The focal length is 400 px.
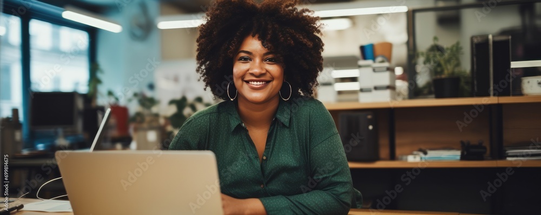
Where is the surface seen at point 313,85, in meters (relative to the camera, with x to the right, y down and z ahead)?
(0.16, -0.08, 1.55)

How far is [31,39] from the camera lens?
14.7ft

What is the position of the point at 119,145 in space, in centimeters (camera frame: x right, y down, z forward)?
(-160, 40, 429)

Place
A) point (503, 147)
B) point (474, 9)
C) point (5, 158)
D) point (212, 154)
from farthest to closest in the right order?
point (474, 9)
point (503, 147)
point (5, 158)
point (212, 154)

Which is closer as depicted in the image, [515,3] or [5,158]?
[5,158]

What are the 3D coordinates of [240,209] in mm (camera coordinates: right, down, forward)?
(-77, 261, 1036)

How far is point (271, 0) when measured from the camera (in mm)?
1423

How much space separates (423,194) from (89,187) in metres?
2.28

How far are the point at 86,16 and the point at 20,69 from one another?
92 cm

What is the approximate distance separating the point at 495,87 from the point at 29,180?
335 cm

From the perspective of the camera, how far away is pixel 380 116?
2.81 m

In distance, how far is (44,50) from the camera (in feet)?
15.4

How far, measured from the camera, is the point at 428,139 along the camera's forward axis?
2689 mm

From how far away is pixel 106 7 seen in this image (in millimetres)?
5961

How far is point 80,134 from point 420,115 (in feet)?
10.8

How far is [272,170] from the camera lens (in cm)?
125

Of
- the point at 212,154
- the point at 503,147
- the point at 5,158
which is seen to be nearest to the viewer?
the point at 212,154

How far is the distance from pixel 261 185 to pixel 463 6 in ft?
6.98

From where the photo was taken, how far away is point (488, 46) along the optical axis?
7.70 feet

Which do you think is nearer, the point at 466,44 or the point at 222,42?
the point at 222,42

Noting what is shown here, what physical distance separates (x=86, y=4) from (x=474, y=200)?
538cm

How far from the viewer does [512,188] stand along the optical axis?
8.21 ft
